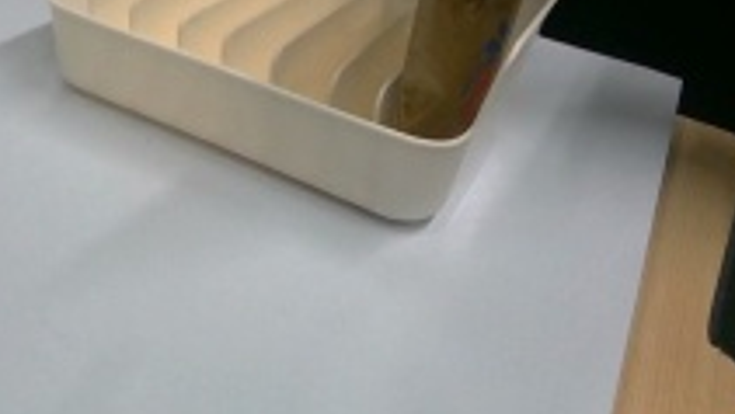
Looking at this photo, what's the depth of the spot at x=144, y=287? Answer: I'd say 28.4 cm.
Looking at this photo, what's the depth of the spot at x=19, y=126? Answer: I'd say 34.9 cm.
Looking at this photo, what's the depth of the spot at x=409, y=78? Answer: I'd say 33.2 cm.
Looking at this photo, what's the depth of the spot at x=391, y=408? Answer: I'd say 26.5 cm.
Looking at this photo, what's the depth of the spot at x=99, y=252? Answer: I'd say 29.5 cm.
